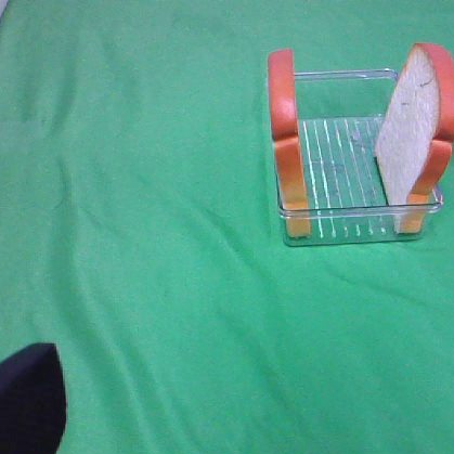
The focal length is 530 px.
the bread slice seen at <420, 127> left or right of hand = Right
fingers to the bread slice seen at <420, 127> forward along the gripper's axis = 31.8cm
